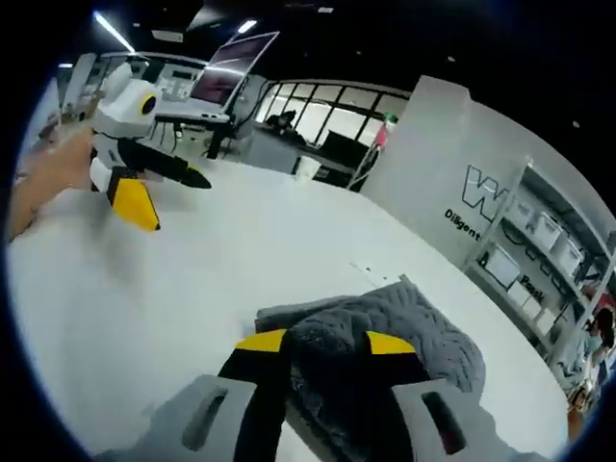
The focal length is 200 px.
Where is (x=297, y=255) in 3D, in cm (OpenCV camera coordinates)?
(-2.9, 2.1, 29.1)

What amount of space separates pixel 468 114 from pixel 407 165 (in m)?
1.17

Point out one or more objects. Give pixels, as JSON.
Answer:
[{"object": "towel", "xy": [405, 327]}]

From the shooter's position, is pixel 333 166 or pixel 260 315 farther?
pixel 333 166

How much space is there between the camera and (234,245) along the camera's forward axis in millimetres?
243

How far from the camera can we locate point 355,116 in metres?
3.40

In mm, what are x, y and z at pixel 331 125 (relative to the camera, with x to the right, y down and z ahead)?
(277, -2418, 3789)

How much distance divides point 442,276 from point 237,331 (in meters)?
0.57

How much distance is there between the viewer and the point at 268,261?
0.25 m

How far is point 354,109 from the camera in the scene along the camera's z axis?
11.141 ft

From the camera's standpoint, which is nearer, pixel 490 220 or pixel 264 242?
pixel 264 242

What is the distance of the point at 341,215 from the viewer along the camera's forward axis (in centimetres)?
55.1

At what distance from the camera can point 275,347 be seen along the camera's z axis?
0.273ft

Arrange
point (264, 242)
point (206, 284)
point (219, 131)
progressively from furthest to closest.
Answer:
point (219, 131) > point (264, 242) > point (206, 284)

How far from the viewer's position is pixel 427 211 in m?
2.25

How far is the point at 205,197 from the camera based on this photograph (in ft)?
1.01

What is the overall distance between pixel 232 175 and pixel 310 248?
0.972 ft

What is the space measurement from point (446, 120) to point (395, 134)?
2.475 ft
